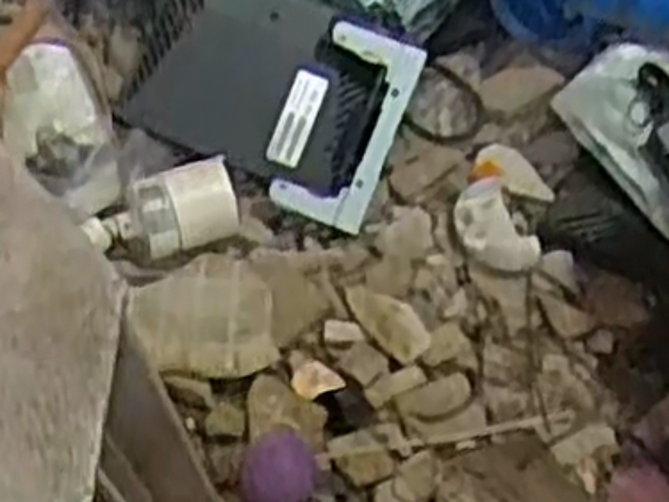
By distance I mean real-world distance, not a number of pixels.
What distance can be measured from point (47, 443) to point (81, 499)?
0.027 m

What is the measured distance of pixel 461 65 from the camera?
108.4 cm

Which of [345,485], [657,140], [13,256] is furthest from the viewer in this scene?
[657,140]

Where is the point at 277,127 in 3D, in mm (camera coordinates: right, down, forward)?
(-45, -98, 1004)

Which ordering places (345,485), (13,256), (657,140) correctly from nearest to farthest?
(13,256), (345,485), (657,140)

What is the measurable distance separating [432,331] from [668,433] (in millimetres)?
183

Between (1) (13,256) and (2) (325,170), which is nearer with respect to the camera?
(1) (13,256)

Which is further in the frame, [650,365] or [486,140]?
[486,140]

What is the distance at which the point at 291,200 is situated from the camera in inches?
38.99

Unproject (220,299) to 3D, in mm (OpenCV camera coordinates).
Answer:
(-85, 36, 934)

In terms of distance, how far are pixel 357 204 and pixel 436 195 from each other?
0.078 metres

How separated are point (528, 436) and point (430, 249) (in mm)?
170

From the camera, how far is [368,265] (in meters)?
0.986

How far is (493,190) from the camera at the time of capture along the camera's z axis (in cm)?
101.5

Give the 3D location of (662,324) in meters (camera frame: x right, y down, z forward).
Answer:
(0.244, 0.055, 0.963)

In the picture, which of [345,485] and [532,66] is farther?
[532,66]

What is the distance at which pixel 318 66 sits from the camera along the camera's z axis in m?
1.014

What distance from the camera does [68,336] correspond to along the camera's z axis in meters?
0.531

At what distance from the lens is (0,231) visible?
554 mm

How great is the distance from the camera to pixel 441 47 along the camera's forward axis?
3.475 ft

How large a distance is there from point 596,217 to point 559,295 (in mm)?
68

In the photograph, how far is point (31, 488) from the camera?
49.4 cm

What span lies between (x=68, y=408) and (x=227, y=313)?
1.362ft
